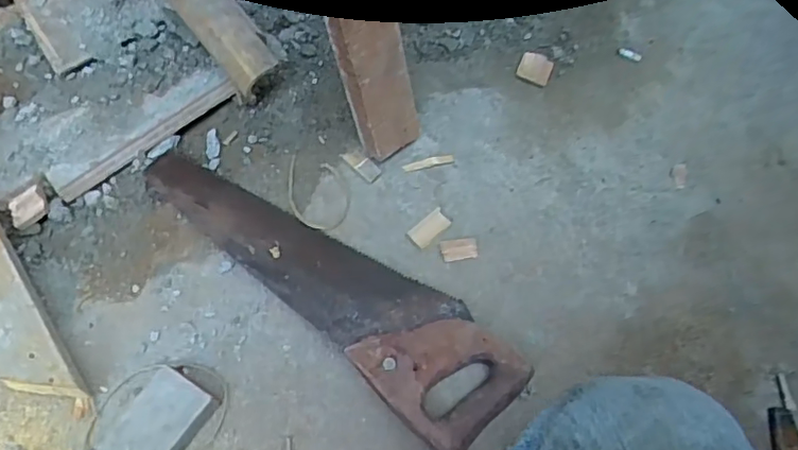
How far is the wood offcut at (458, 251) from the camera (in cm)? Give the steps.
Opposite edges: (440, 252), (477, 246)
Actual size ≈ 4.0 cm
Size in the image = √((477 - 440)² + (252 - 246)²) = 37 px
Focal length ≈ 600 px
Distance from the camera = focal length · actual size / size in the image = 600 · 4.0 / 37 = 64.9 cm
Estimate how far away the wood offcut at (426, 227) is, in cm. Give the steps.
Opposite edges: (413, 242), (445, 215)
Actual size ≈ 4.5 cm
Size in the image = √((445 - 413)² + (242 - 215)²) = 42 px
Distance from the camera = focal length · actual size / size in the image = 600 · 4.5 / 42 = 64.3 cm
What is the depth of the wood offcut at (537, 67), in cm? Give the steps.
Opposite edges: (519, 62), (550, 75)
Actual size ≈ 4.3 cm
Size in the image = √((550 - 519)² + (75 - 62)²) = 34 px
Distance from the camera = focal length · actual size / size in the image = 600 · 4.3 / 34 = 75.9 cm
